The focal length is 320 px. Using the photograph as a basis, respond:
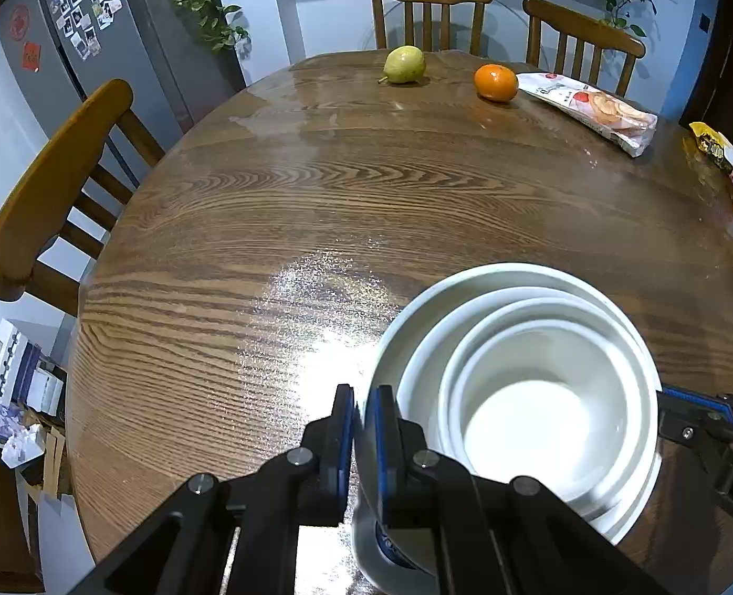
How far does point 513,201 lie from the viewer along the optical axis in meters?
0.252

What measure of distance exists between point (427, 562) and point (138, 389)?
0.731 feet

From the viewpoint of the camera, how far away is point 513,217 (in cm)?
24.2

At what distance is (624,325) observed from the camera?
4.31 inches

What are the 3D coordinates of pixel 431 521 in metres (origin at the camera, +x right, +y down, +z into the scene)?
(0.015, 0.053, 0.062)

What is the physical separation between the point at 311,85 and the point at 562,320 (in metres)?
0.470

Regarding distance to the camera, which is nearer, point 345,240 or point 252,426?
point 252,426

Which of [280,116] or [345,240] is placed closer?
[345,240]

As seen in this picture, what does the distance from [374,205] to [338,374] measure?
0.142m

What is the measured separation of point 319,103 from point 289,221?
225mm

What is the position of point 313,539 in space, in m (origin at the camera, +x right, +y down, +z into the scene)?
(-0.030, 0.133, 0.139)

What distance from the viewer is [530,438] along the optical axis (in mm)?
116

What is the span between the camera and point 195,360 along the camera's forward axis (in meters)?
0.200

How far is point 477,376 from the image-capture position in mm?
120

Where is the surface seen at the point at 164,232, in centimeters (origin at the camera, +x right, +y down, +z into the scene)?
(-20.3, -6.8, 27.2)

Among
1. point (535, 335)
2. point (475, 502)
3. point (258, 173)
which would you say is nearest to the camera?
point (475, 502)

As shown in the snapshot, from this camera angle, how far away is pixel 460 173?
0.273 m

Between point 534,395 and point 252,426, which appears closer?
point 534,395

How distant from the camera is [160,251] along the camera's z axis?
25.9 cm

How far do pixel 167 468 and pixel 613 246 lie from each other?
15.47 inches

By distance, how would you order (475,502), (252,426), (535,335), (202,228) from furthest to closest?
(202,228) → (252,426) → (535,335) → (475,502)

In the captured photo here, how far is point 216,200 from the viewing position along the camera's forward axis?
28.4 centimetres

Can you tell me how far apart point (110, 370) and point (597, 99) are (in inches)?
24.57
